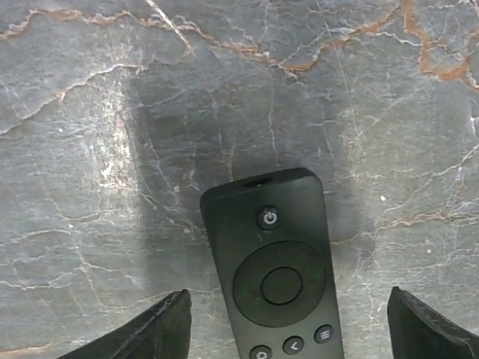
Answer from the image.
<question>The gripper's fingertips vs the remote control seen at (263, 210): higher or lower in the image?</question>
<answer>Lower.</answer>
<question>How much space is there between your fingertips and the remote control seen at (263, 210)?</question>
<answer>~0.034 meters.</answer>
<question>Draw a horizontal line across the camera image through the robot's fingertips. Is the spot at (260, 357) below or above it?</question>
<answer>Below.</answer>
